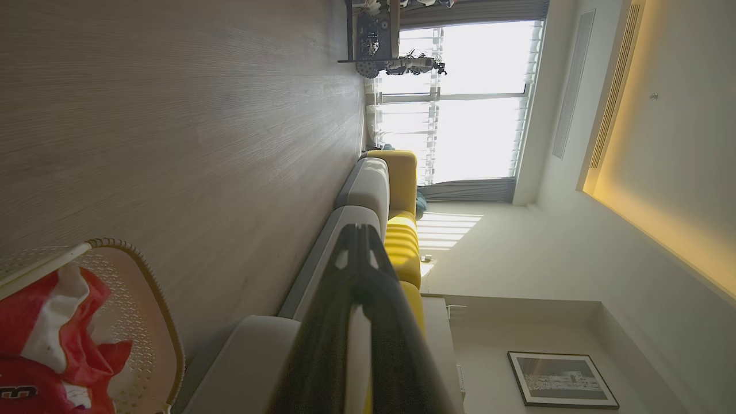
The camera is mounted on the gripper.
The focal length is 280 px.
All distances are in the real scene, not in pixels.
The distance of the spot at pixel column 557, row 387 from the spot at pixel column 598, row 60 is about eleven feet.
The spot at pixel column 532, row 394 appears at a camera distance of six feet.
The z-distance from the camera to the spot at pixel column 561, row 108 is twelve feet.
The 3D distance between the spot at pixel column 532, row 394 and the spot at pixel column 470, row 23 comes to thirteen feet.
From where the picture was taken, the spot at pixel column 593, row 358 is about seven feet away.
